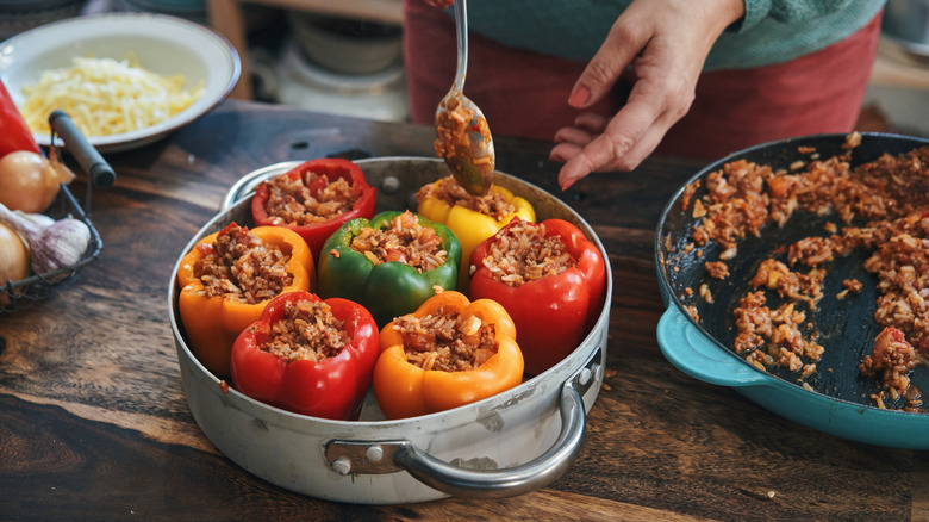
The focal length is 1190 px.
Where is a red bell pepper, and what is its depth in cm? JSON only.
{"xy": [547, 296], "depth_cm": 72.6}
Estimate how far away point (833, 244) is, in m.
0.856
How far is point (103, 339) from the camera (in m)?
0.795
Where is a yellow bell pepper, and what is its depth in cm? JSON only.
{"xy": [473, 223], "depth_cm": 79.2}
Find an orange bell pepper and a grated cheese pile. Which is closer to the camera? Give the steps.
Orange bell pepper: pixel (232, 312), depth ≈ 70.9 cm
Grated cheese pile: pixel (106, 95), depth ≈ 100.3 cm
Depths: 70.9 < 100.3
Closer to the camera: orange bell pepper
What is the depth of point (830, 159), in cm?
90.6
